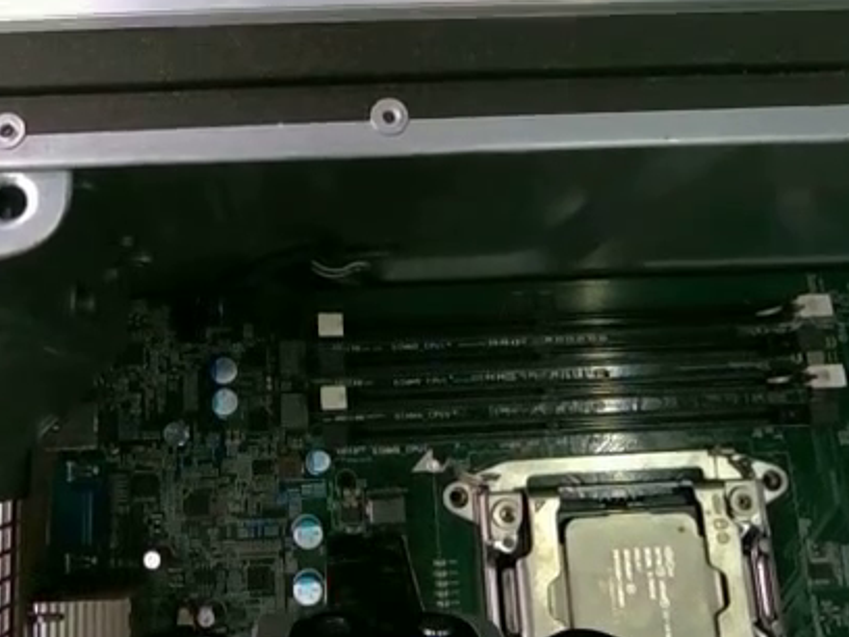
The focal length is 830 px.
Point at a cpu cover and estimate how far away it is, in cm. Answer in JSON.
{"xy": [537, 567], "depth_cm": 23.0}
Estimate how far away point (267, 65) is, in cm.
10.8
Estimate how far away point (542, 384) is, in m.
0.25
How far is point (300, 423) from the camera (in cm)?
23.9
